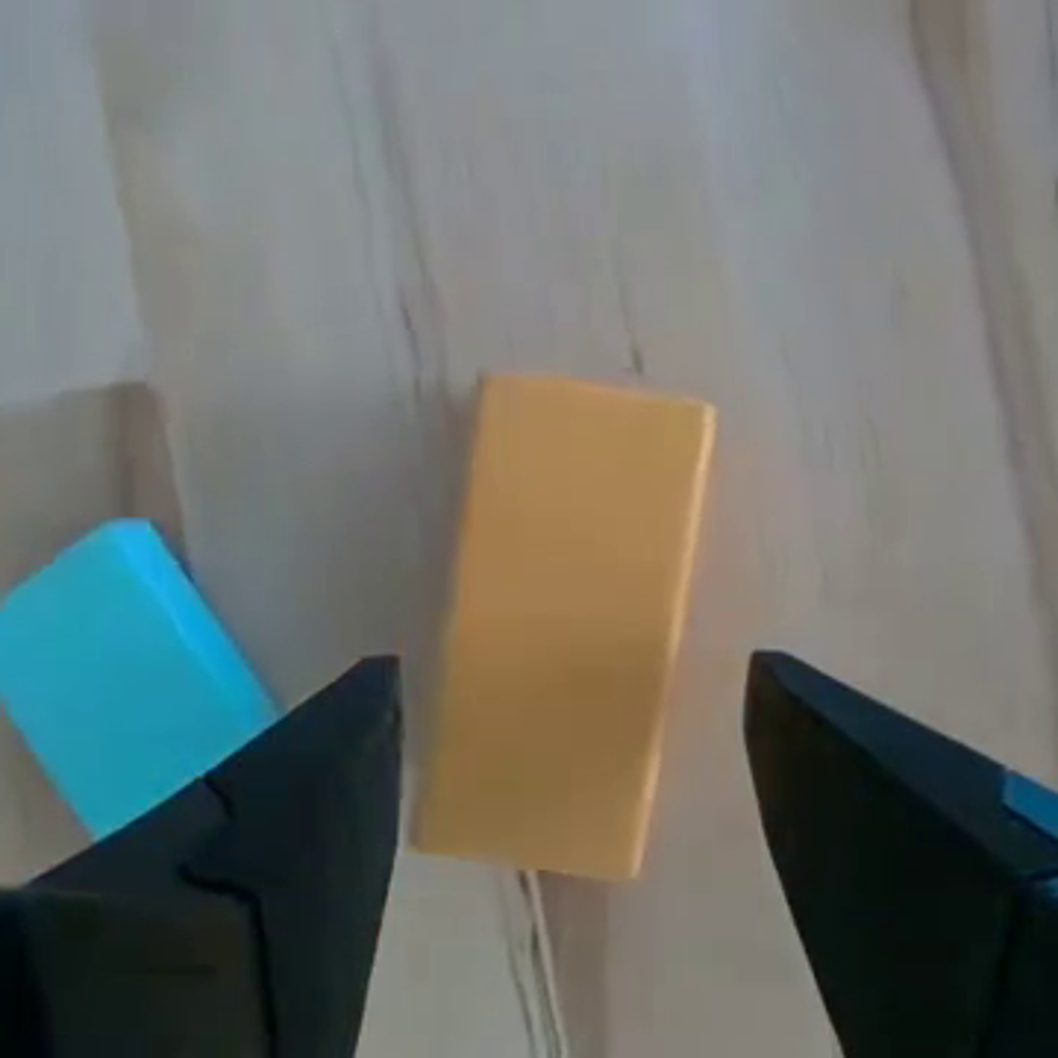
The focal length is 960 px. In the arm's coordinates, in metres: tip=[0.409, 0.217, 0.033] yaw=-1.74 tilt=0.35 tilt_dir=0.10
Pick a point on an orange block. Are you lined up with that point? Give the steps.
Orange block: pixel (559, 621)
Where the gripper would land: (589, 686)
Offset right in the picture ~ -0.003 m
Offset up in the picture ~ 0.008 m
Picture right, in the arm's axes = (cos(yaw), sin(yaw)) = (cos(-1.74), sin(-1.74)) = (-0.168, -0.986)
Picture up, in the arm's axes = (-sin(yaw), cos(yaw)) = (0.986, -0.168)
Move = offset right * picture right + offset up * picture up = -0.003 * (-0.168, -0.986) + 0.008 * (0.986, -0.168) = (0.008, 0.002) m
Target = tip + move = (0.409, 0.217) + (0.008, 0.002) = (0.417, 0.219) m
Length of the move = sqrt(0.008**2 + 0.002**2) = 0.008 m
Lined up (within 0.02 m)? 0.008 < 0.02, so yes
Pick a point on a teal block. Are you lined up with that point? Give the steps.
Teal block: pixel (116, 674)
Where the gripper would land: (589, 686)
Offset right in the picture ~ -0.067 m
Offset up in the picture ~ -0.002 m
Picture right, in the arm's axes = (cos(yaw), sin(yaw)) = (cos(-1.74), sin(-1.74)) = (-0.168, -0.986)
Picture up, in the arm's axes = (-sin(yaw), cos(yaw)) = (0.986, -0.168)
Move = offset right * picture right + offset up * picture up = -0.067 * (-0.168, -0.986) + (-0.002) * (0.986, -0.168) = (0.009, 0.066) m
Target = tip + move = (0.409, 0.217) + (0.009, 0.066) = (0.418, 0.283) m
Length of the move = sqrt(0.009**2 + 0.066**2) = 0.067 m
Lined up (within 0.02 m)? 0.067 >= 0.02, so no
